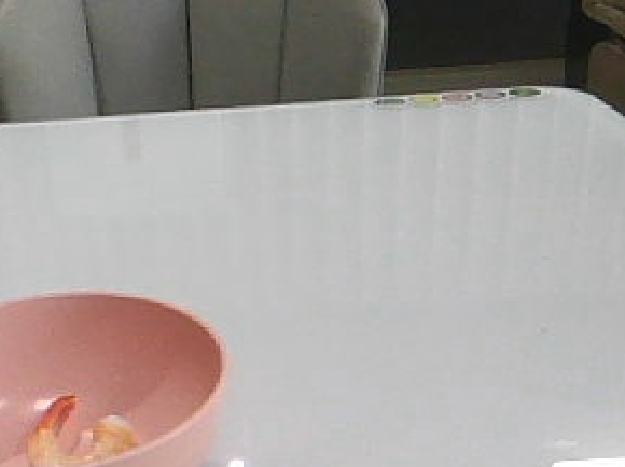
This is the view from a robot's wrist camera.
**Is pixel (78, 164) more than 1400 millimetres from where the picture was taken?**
No.

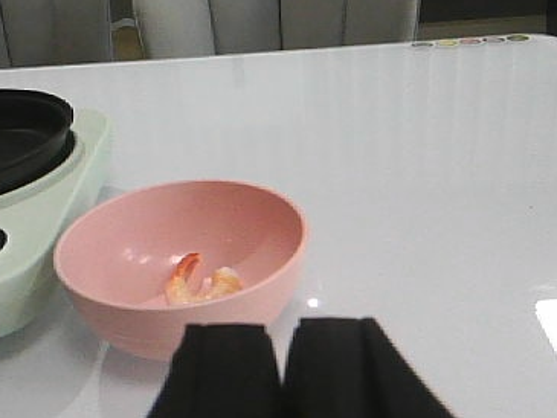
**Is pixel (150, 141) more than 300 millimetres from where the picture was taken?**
Yes.

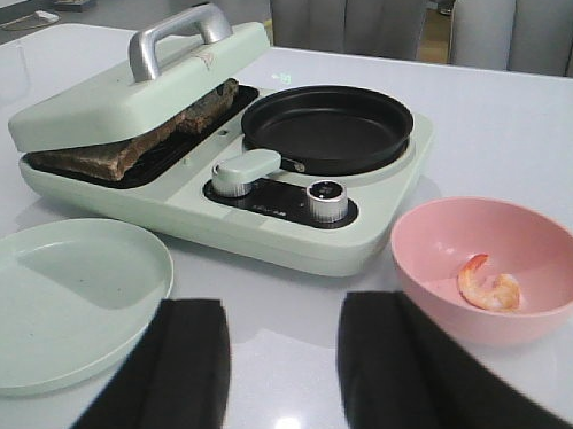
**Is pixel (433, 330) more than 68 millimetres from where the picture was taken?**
Yes.

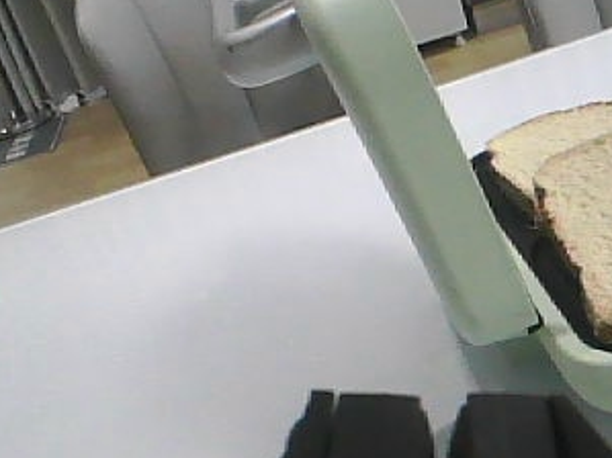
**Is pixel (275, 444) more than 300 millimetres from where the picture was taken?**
Yes.

